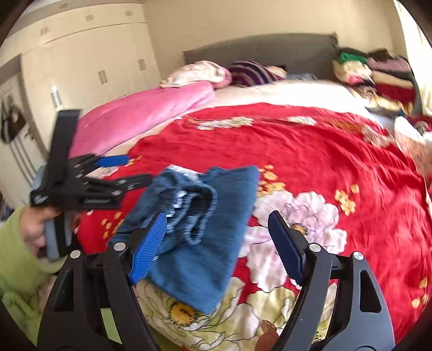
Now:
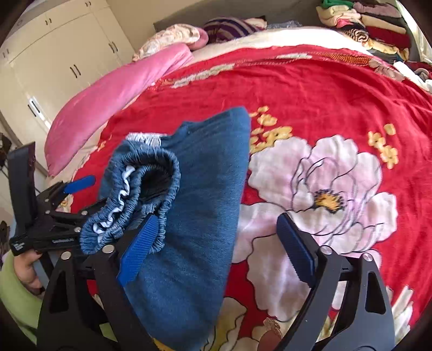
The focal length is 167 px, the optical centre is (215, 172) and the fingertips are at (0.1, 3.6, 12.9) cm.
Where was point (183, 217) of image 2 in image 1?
[212, 227]
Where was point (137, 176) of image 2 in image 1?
[186, 198]
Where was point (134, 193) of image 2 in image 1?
[183, 207]
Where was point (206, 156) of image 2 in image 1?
[229, 194]
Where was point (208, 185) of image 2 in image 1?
[229, 211]
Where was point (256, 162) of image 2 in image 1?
[258, 202]
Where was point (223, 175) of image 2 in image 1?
[240, 207]
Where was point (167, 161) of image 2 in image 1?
[208, 192]
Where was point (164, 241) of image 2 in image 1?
[200, 238]
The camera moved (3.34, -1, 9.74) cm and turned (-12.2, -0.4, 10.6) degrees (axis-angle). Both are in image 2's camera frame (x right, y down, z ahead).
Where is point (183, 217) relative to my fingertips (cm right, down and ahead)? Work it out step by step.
In image 1: (212, 227)
Lens distortion: small
Without the rotation = (212, 227) rotated by (12.2, 0.4, -10.6) degrees = (220, 189)
Parallax in x = 220 - 183 = 37 px
Pixels from centre = 220 - 215 = 5 px
Depth = (focal length * move right - pixels from centre * move ahead) / parallax = (167 * 3.34 - 5 * 9.74) / 37 = (557.78 - 48.7) / 37 = 509.08 / 37 = 13.8 cm
Right of the camera ~ -2.7 cm
Down from the camera ~ 3.9 cm
Offset = (right, down, depth) - fingertips = (-2.7, 3.9, 13.8) - (0.1, 3.6, 12.9) = (-2.8, 0.3, 0.9) cm
Would the fingertips close on that exact spot? maybe
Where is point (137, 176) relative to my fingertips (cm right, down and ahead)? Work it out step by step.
In image 1: (186, 198)
Lens distortion: too large to triangulate
Depth ~ 14.3 cm
Right of the camera ~ -7.3 cm
Down from the camera ~ 0.5 cm
Offset = (right, down, depth) - fingertips = (-7.3, 0.5, 14.3) - (0.1, 3.6, 12.9) = (-7.4, -3.1, 1.4) cm
Would the fingertips close on that exact spot? no
